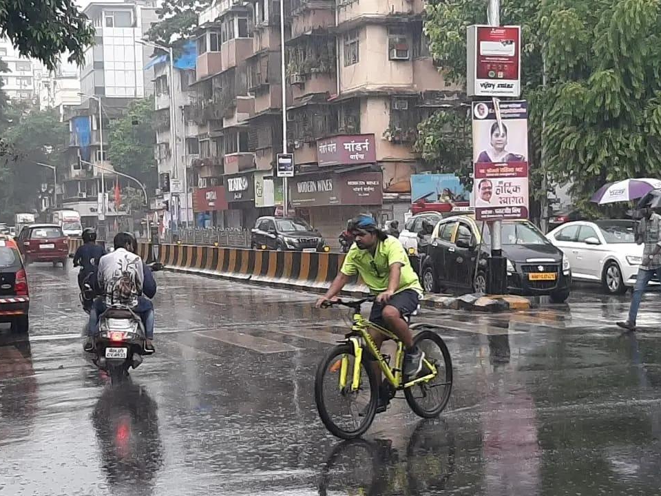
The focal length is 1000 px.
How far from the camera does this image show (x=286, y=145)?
46.8m

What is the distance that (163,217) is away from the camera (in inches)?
2427

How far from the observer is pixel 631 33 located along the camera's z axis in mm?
24931

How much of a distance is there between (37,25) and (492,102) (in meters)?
7.95

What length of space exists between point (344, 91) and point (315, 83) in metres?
3.21

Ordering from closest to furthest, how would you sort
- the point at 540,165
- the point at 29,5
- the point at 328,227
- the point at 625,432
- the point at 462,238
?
1. the point at 625,432
2. the point at 29,5
3. the point at 462,238
4. the point at 540,165
5. the point at 328,227

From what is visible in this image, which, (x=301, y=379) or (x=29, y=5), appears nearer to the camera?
(x=301, y=379)

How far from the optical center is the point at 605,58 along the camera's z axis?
25.5 metres

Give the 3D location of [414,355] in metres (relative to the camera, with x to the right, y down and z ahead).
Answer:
(0.66, 0.84, 7.87)

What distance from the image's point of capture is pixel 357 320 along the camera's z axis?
7458 mm

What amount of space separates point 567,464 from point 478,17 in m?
26.0

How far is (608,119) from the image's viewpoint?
26287 millimetres

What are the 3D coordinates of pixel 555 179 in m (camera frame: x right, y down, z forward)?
(6.56, -2.00, 29.18)

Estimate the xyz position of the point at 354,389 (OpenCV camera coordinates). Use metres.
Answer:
(0.18, 1.04, 7.33)

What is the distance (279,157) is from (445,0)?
29.1ft

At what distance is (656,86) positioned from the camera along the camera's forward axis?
26.3 metres

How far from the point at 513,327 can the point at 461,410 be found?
6222 millimetres

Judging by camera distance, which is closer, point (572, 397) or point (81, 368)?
point (572, 397)

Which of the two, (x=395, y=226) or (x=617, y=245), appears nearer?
(x=617, y=245)

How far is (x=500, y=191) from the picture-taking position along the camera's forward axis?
59.4 ft

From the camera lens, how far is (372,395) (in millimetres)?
7504

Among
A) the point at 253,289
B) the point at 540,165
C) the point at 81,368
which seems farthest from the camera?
the point at 540,165

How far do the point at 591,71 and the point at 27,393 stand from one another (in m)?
20.3
